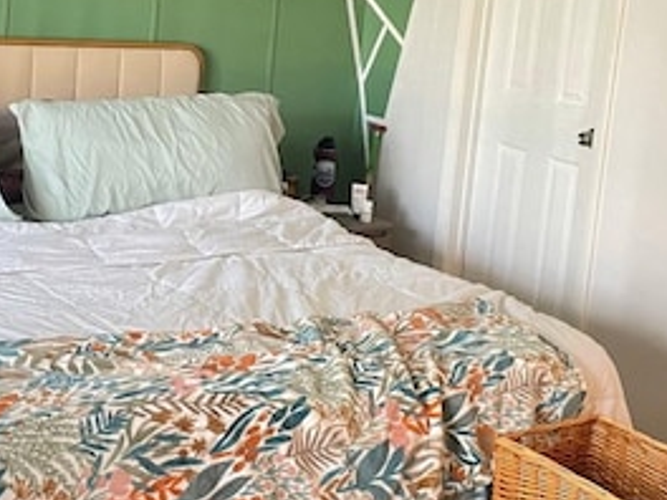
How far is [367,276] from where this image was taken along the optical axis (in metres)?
3.27

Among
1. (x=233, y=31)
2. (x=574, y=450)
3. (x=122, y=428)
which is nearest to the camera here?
(x=122, y=428)

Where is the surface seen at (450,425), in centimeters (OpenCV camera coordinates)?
(23, 35, 255)

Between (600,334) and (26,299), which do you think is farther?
(600,334)

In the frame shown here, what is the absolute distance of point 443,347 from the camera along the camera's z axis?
2.68 m

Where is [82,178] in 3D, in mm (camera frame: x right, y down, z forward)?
(-731, -208, 3528)

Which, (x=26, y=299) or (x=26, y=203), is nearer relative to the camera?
(x=26, y=299)

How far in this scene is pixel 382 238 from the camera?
14.3 feet

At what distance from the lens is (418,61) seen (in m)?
4.46

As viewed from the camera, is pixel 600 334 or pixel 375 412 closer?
pixel 375 412

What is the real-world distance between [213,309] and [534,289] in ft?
5.21

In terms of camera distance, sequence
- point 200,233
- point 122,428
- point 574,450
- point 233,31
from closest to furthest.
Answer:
point 122,428, point 574,450, point 200,233, point 233,31

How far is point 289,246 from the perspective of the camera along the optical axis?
348 centimetres

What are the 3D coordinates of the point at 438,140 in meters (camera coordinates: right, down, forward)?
(0.38, -0.40, 4.43)

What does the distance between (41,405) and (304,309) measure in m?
0.91

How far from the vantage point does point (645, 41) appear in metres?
3.64

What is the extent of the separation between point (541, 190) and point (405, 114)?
2.24 feet

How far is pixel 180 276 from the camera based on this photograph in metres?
3.07

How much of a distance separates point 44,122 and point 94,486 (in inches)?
68.2

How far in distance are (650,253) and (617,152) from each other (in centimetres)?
32

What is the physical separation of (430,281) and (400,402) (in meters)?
0.85

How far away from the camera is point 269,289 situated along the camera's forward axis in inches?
120

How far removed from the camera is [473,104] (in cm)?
433
